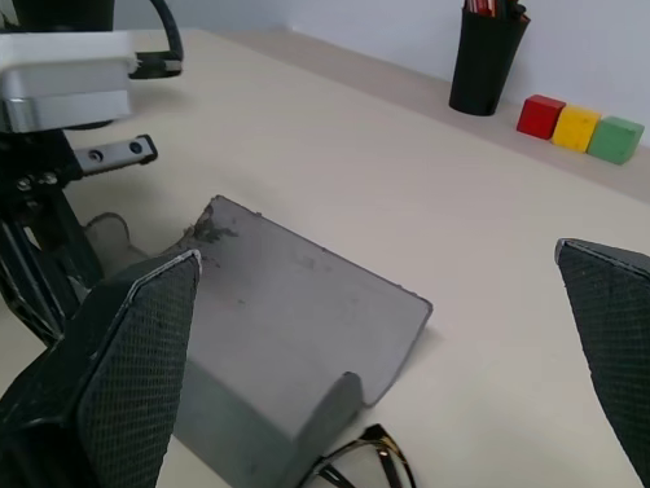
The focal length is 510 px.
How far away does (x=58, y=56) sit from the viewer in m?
0.15

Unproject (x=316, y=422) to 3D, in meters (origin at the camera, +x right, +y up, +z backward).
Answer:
(-0.003, -0.067, -0.194)

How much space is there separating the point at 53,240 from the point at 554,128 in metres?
0.55

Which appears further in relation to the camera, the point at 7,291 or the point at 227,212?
the point at 227,212

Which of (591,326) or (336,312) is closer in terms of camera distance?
(591,326)

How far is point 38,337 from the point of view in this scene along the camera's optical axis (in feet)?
0.66

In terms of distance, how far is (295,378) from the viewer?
223 millimetres

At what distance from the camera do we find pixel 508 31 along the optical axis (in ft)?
1.92

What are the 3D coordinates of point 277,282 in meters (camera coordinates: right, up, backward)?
(-0.024, -0.020, -0.266)

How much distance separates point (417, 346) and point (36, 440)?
214 mm

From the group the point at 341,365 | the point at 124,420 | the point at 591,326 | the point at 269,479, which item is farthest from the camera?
the point at 341,365

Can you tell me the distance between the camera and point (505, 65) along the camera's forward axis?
613mm

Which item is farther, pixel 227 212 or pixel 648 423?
pixel 227 212

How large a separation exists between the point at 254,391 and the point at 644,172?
509 millimetres

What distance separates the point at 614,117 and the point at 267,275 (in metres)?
0.49

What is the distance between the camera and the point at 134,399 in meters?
0.07

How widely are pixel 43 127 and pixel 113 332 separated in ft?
0.39

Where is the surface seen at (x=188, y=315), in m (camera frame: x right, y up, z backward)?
(-0.025, -0.013, -0.094)

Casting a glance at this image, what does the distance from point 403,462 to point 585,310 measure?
12.8cm

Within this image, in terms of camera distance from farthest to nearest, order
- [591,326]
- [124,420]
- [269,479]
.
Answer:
[269,479], [591,326], [124,420]

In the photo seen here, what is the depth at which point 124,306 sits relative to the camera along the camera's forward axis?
0.232 feet

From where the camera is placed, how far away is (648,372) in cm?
7.3

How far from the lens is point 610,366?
8.3 centimetres
